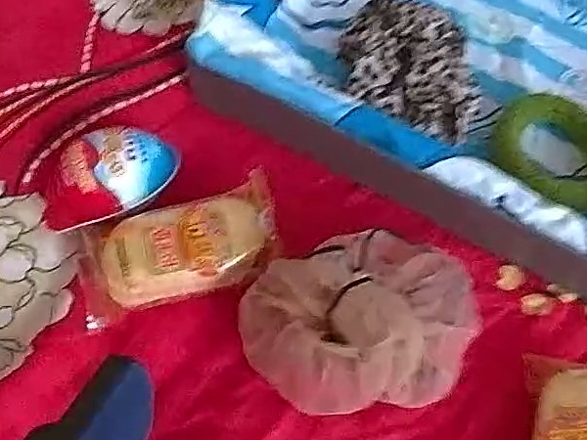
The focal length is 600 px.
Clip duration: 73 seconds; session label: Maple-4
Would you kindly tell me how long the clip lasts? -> The clip lasts 73 seconds.
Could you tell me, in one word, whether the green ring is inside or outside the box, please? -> Inside
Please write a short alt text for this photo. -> A sheer pink scrunchie, a wrapped snack and a colourful egg lie on a red cloth beside a box with a blue and white lining.
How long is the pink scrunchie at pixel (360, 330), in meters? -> Around 0.108 m.
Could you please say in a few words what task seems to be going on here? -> Sorting small items into a box
